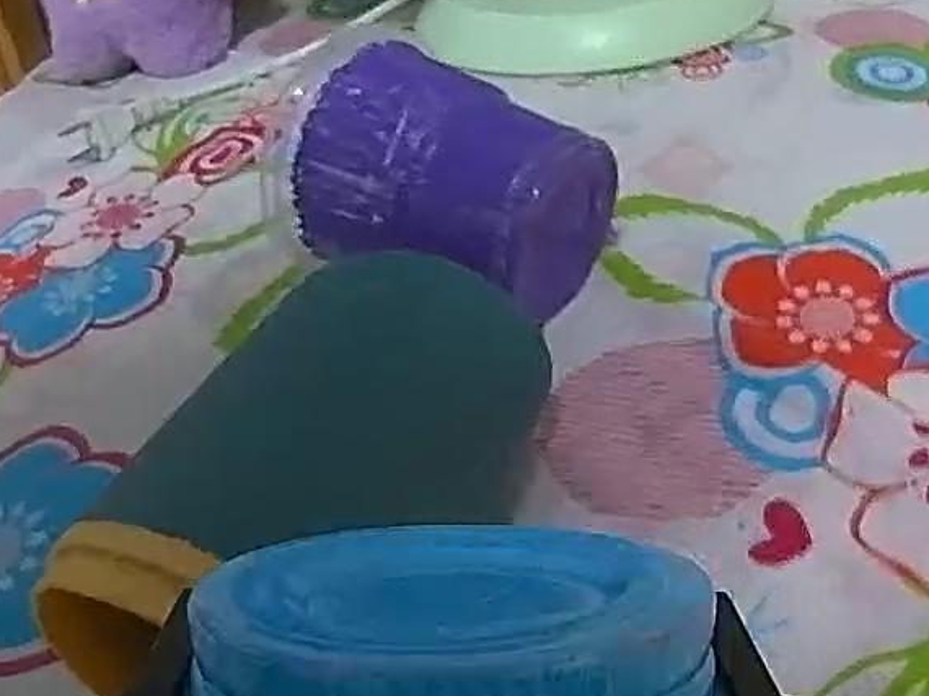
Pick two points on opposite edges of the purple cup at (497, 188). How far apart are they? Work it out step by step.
Physical span ≈ 9.1 cm
Endpoints: (295, 132), (611, 220)
Span in pixels = √((611 − 295)² + (220 − 132)²) = 328 px
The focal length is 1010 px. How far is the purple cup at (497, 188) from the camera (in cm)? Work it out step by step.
Distance from the camera = focal length × physical span / span in pixels = 1010 × 9.1 / 328 = 28.0 cm
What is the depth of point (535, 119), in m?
0.262
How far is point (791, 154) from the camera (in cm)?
33.2
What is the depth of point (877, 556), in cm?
19.4
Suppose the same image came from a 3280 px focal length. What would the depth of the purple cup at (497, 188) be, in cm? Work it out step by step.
Distance from the camera = focal length × physical span / span in pixels = 3280 × 9.1 / 328 = 91.0 cm
